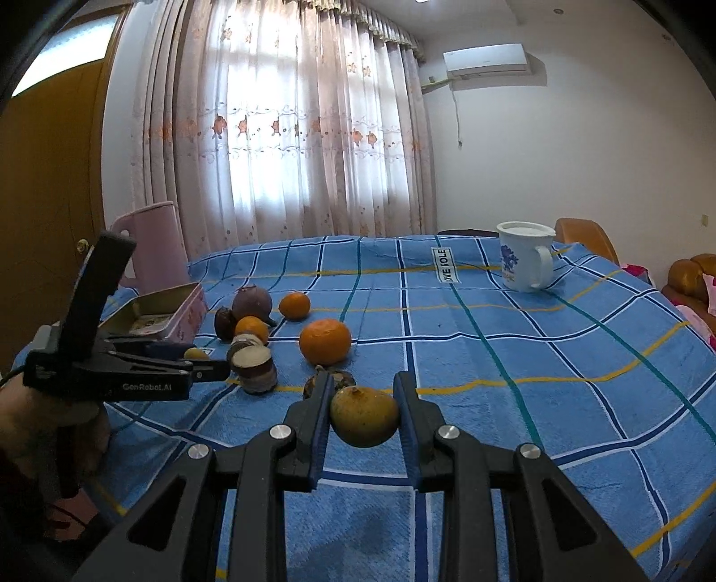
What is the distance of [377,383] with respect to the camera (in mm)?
212

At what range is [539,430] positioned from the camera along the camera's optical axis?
136mm

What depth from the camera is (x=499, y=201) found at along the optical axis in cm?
213.2

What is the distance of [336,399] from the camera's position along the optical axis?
99mm

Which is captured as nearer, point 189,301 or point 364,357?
point 364,357

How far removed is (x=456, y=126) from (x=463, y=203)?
787 mm

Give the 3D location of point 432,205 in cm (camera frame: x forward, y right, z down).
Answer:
(240.4, 67.3, -97.0)

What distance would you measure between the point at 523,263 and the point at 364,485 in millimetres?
370

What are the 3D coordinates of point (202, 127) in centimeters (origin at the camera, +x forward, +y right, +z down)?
(93.1, -75.5, -85.7)

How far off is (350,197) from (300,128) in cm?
57.5

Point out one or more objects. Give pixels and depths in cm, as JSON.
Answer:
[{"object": "small yellow-brown fruit", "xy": [365, 417], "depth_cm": 9.1}, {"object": "pink jug", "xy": [152, 246], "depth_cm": 46.5}, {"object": "open tin box", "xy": [161, 314], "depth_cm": 39.0}, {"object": "blue checked cloth", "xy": [515, 358], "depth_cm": 21.2}]

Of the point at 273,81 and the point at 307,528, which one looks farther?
the point at 273,81

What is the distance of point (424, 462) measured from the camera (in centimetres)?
6.7

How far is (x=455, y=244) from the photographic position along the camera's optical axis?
1.586ft

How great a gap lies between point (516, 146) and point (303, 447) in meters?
2.67

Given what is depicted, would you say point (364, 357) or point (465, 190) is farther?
point (465, 190)

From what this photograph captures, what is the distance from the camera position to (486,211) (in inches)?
88.33

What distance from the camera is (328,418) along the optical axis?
3.83 inches
